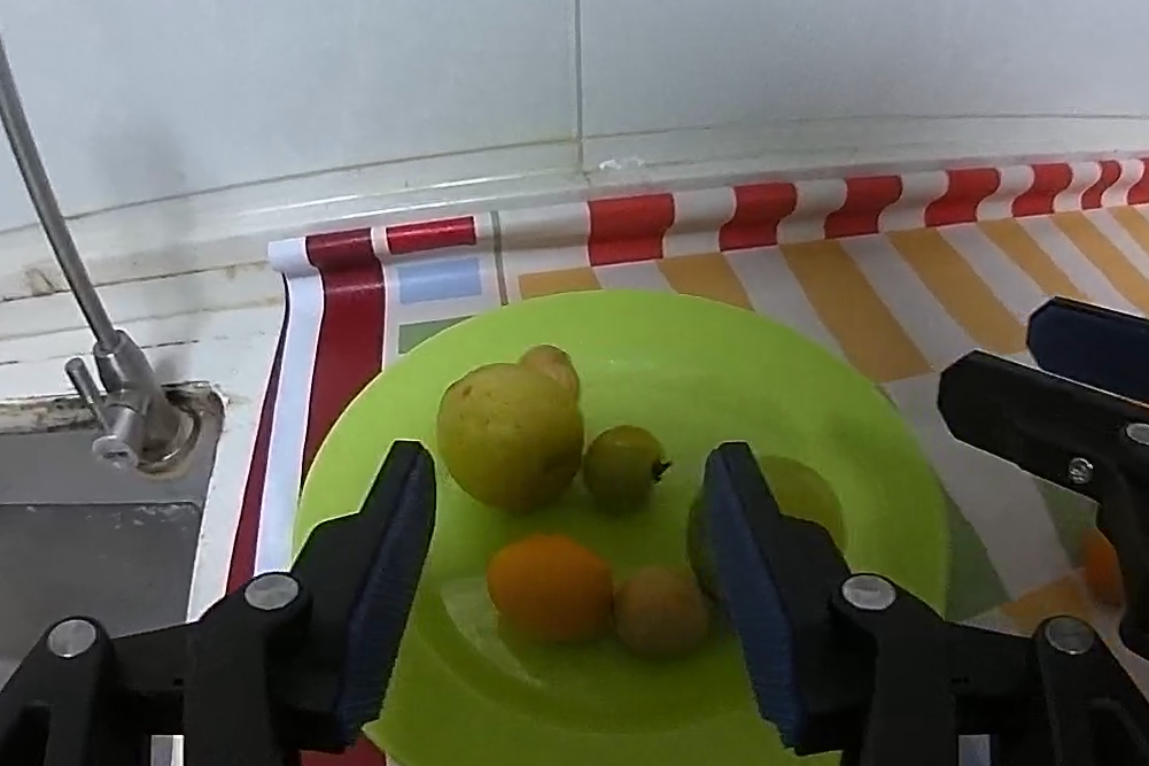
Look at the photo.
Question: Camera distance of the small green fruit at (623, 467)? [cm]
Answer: Maybe 22.5 cm.

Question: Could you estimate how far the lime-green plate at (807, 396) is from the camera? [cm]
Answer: Roughly 26.4 cm from the viewpoint.

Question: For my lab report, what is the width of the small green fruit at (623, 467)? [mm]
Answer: Close to 26 mm.

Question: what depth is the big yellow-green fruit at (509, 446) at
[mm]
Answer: 216 mm from the camera.

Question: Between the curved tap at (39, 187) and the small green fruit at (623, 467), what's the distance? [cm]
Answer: Straight line: 23.2 cm.

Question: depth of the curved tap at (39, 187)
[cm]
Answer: About 20.2 cm.

